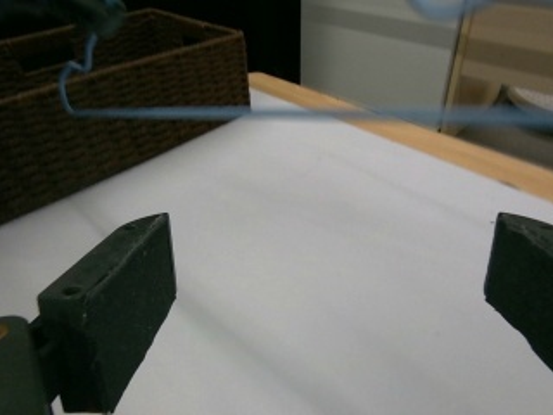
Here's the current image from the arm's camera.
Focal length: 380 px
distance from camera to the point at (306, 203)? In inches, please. 16.1 inches
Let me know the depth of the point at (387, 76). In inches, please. 61.9 inches
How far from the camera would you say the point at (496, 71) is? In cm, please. 127.7 centimetres
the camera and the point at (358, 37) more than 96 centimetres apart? Yes
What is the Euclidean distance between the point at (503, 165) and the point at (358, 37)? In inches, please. 51.6 inches
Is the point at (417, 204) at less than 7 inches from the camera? No
